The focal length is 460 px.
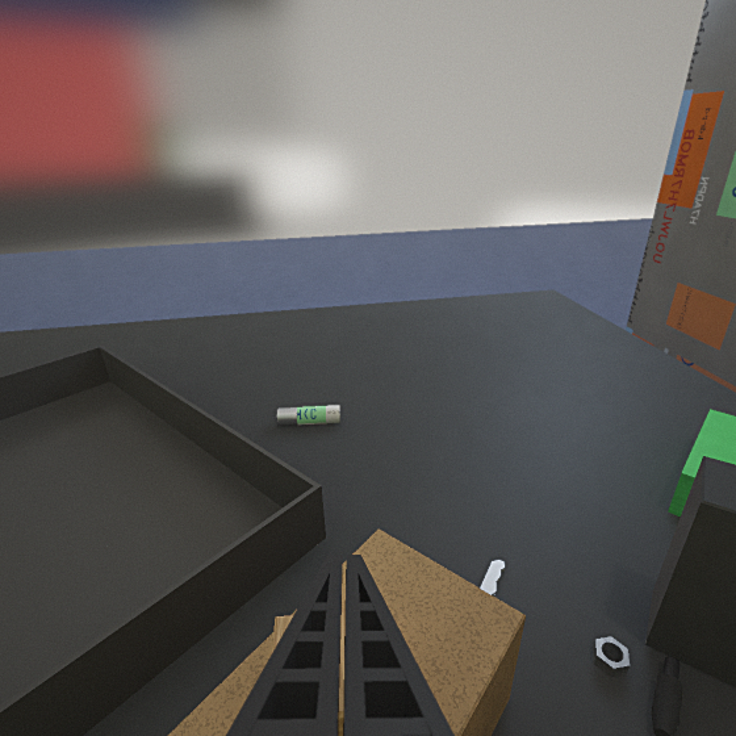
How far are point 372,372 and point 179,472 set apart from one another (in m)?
0.20

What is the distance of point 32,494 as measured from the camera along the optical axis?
0.30 meters

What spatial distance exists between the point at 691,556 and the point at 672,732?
0.07m

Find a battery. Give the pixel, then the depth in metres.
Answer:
(308, 415), 0.369 metres

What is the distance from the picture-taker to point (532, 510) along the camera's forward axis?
0.29 m

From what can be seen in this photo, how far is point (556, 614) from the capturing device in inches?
8.84

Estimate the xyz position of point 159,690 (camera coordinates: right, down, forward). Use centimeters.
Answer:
(-8.9, 13.8, 19.8)

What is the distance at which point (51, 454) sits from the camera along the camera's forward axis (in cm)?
34.5

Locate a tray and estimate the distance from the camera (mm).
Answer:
(125, 534), 273 mm

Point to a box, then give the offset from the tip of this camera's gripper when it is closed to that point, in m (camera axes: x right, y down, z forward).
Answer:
[437, 631], offset (0.029, 0.044, 0.060)

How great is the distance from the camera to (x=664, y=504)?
289mm

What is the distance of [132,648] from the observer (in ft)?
0.62

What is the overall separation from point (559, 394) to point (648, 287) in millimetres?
400

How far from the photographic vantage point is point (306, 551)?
0.26 m

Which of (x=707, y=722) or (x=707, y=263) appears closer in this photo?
(x=707, y=722)

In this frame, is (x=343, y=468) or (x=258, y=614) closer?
(x=258, y=614)

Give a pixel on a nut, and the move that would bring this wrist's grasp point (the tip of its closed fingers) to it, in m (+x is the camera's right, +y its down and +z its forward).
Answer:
[615,651], offset (0.115, 0.077, 0.103)

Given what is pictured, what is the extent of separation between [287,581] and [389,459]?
117 millimetres

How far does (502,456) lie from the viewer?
1.097ft

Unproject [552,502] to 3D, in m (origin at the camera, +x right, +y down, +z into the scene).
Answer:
(0.116, 0.085, 0.292)

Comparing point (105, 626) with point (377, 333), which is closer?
point (105, 626)
